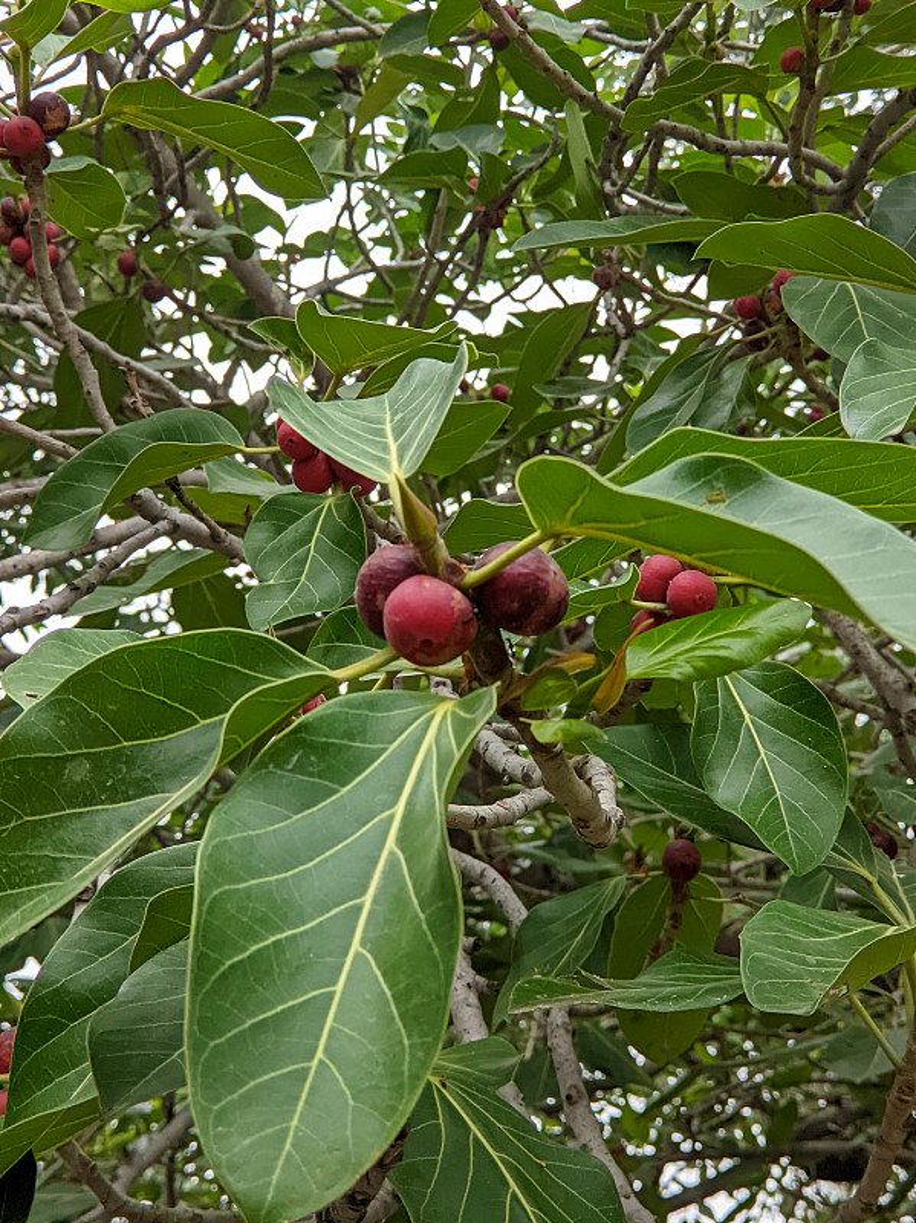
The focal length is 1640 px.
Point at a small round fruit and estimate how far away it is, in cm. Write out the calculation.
Pixel: (428, 621)
Opposite edges: (389, 596), (467, 645)
Span in the image = √((467 - 389)² + (645 - 596)²) = 92 px
Real span ≈ 1.9 cm
Depth = focal length × real span / span in the image = 1640 × 1.9 / 92 = 33.9 cm
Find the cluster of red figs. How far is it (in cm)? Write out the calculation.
Pixel: (451, 609)
Opposite edges: (357, 607), (568, 595)
Span in the image = √((568 - 357)² + (607 - 595)²) = 211 px
Real span ≈ 4.4 cm
Depth = focal length × real span / span in the image = 1640 × 4.4 / 211 = 34.2 cm
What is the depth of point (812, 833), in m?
0.438
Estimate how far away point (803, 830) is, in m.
0.438
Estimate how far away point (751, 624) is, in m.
0.364
